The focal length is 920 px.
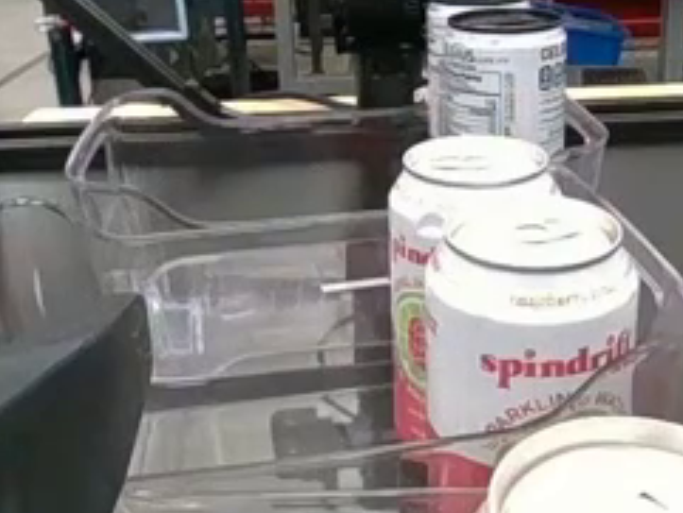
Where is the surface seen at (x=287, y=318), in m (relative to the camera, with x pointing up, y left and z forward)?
(-0.032, 0.027, 0.487)

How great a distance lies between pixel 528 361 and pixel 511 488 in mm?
84

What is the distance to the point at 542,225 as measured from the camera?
0.916ft

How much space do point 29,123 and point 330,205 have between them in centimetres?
33.9

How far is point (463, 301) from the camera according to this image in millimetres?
271

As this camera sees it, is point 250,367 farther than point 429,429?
Yes

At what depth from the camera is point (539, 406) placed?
270 mm

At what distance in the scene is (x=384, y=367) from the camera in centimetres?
45.1

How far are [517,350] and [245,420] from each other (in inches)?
7.25

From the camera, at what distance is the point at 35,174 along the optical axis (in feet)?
2.445

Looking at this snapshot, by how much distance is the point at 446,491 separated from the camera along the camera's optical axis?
283 mm

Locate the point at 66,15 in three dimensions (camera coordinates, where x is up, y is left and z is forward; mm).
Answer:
(181, 206, 686)

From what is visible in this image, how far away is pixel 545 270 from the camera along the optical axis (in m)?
0.263

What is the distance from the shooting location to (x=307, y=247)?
0.473 metres

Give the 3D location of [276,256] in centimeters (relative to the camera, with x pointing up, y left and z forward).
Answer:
(0.1, 3.3, 48.2)

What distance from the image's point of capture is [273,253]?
0.483 metres

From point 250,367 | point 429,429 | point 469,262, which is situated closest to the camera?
point 469,262

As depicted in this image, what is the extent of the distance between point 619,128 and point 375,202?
244mm

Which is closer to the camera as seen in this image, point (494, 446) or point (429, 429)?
point (494, 446)

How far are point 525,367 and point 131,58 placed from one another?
21.25 inches

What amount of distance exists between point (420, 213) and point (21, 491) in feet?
0.769

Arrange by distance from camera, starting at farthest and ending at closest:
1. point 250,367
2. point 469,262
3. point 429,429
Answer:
1. point 250,367
2. point 429,429
3. point 469,262

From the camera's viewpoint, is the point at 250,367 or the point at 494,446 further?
the point at 250,367
